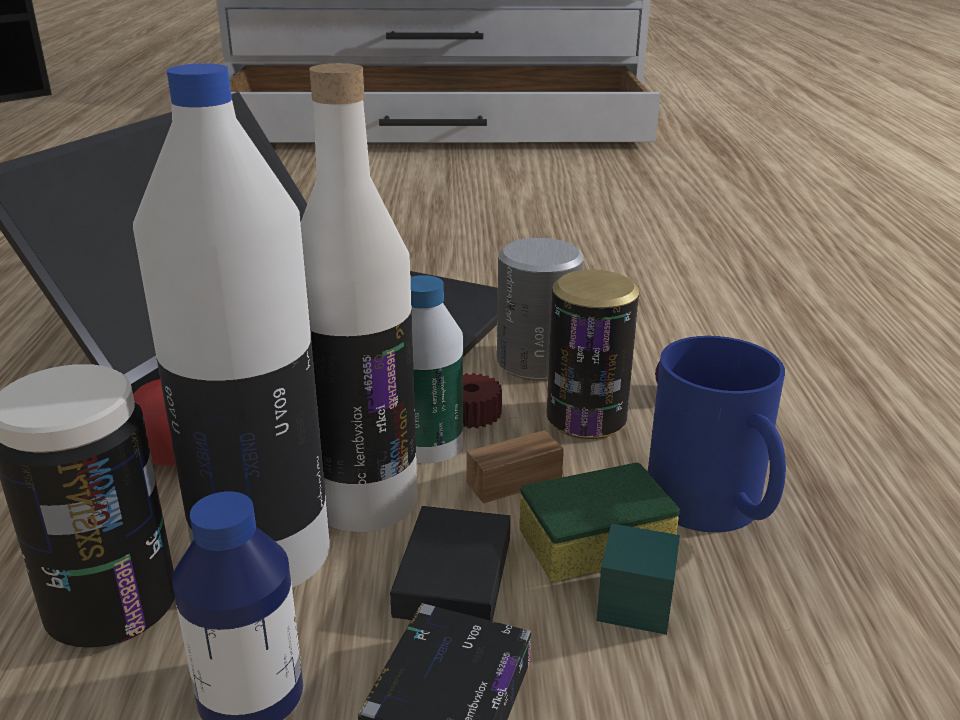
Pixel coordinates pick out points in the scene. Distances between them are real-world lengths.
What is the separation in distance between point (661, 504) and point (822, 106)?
1.432 metres

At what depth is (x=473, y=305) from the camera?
92.6cm

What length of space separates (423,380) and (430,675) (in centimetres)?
23.9

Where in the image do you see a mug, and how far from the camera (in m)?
(718,432), 0.591 m

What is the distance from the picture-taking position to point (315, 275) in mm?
542

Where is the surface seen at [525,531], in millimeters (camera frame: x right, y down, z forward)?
(31, 115, 615)

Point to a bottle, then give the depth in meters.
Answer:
(436, 373), 0.664 meters

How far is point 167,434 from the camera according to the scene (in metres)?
0.660

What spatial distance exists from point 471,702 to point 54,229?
54.9 centimetres

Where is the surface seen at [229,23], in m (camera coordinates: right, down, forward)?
(-0.437, -0.587, 1.596)

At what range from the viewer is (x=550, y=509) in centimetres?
58.9

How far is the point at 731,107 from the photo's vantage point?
1.767 meters

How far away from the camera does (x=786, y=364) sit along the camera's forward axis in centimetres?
84.4

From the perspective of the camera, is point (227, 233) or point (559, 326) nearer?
point (227, 233)

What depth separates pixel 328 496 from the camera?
62.0 cm

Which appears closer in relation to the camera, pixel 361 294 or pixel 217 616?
pixel 217 616

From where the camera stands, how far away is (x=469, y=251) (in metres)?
1.090

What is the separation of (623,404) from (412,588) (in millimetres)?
257

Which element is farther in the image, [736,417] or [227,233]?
[736,417]
